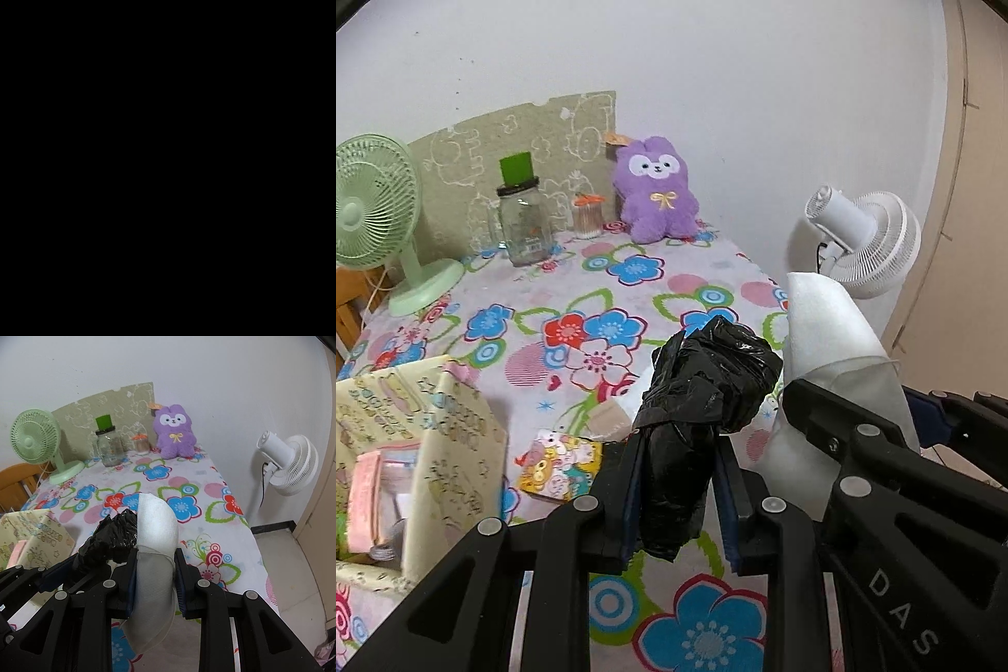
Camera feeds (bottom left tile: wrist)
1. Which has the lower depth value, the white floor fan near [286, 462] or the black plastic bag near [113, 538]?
the black plastic bag
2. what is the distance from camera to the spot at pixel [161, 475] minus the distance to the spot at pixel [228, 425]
about -6.1 inches
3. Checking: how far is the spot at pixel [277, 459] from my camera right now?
about 20.3 inches
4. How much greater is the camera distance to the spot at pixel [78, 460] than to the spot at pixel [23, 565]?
about 18.7 inches
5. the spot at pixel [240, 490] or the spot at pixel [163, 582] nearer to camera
the spot at pixel [163, 582]
